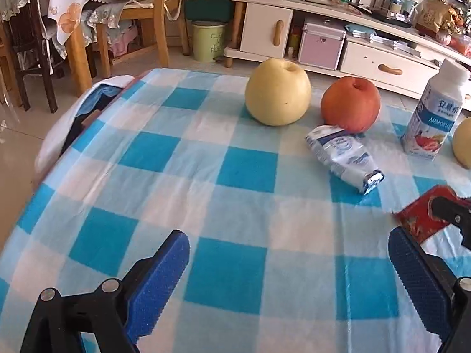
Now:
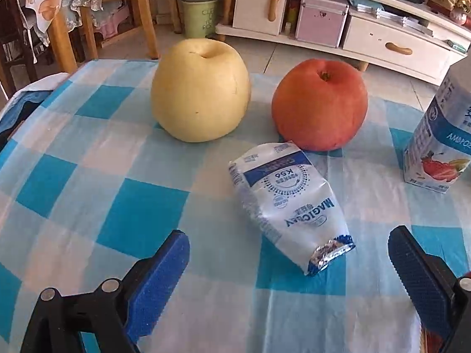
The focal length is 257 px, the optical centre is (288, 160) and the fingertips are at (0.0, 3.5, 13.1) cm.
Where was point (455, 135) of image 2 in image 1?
[434, 119]
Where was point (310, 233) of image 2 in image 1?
[360, 168]
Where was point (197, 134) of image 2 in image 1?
[279, 119]
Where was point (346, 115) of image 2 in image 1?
[368, 110]
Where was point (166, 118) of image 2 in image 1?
[261, 107]
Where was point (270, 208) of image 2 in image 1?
[336, 156]
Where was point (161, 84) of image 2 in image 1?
[259, 85]
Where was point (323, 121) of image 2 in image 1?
[353, 114]
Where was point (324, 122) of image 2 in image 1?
[354, 114]
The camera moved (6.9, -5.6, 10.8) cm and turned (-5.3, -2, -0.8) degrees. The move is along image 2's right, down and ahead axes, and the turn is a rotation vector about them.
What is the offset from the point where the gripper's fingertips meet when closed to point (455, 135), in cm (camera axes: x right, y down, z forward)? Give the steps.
In image 1: (434, 119)
Lens distortion: too large to triangulate
Estimated depth: about 16.0 cm
Right of the camera: about 12.4 cm
Down from the camera: about -1.8 cm
Offset = (right, down, depth) - fingertips = (12.4, -1.8, 16.0) - (0.0, 3.5, 13.1) = (12.4, -5.3, 2.9) cm
Is that point where the fingertips would close? no
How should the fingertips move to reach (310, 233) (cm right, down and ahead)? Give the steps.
In image 1: (360, 168)
Lens distortion: small
Without the rotation = (360, 168) rotated by (5.3, 2, 0.8) degrees = (370, 145)
Shift in y = 145 - 233 = -88 px
Pixels from centre = 145 - 160 = -15 px
Depth = (focal length * move down - pixels from centre * move ahead) / shift = (257 * (-5.6) - (-15) * 10.8) / (-88) = (-1439.2 - (-162)) / (-88) = -1277.2 / (-88) = 14.5 cm
Right of the camera: about 1.3 cm
Down from the camera: about 4.3 cm
Offset = (right, down, depth) - fingertips = (1.3, 4.3, 14.5) - (0.0, 3.5, 13.1) = (1.3, 0.8, 1.4) cm
Is that point where the fingertips would close? maybe
